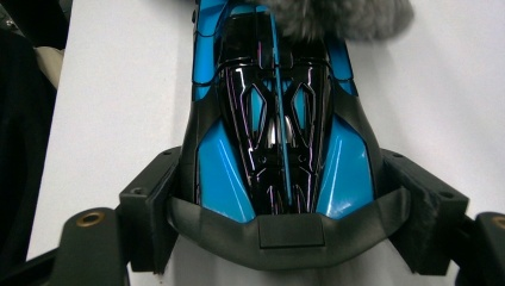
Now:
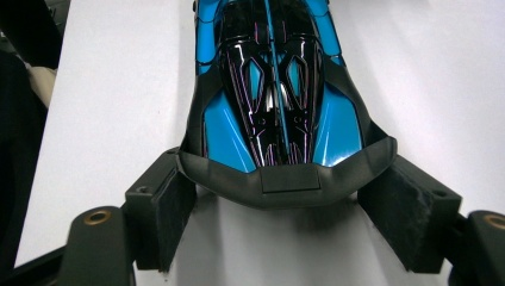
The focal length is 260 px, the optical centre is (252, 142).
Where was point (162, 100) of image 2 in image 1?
[167, 71]
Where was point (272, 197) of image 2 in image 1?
moved
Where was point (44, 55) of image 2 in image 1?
[51, 36]
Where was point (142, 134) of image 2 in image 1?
[148, 102]
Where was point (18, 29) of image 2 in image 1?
[24, 12]
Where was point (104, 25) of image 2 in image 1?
[110, 0]
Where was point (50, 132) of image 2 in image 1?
[60, 101]
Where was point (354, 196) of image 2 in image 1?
hidden
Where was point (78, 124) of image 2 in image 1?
[86, 93]
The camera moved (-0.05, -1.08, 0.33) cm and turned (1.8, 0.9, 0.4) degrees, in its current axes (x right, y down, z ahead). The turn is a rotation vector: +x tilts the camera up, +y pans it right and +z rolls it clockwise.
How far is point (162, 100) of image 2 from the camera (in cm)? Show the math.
Same point in image 1: (167, 71)
Lens distortion: small
With the camera's turn undone = (167, 71) rotated by (-1.8, -0.9, -0.4) degrees = (163, 80)
Shift in y = 80 - 100 = -20 px
Pixels from centre = 80 - 142 = -62 px
Depth = (focal length * move down - pixels from centre * move ahead) / shift = (260 * (-1.08) - (-62) * 0.33) / (-20) = (-280.8 - (-20.46)) / (-20) = -260.34 / (-20) = 13.0 cm
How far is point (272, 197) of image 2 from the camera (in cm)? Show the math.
Same point in image 1: it moved, so can't triangulate
Estimated depth: about 6.6 cm
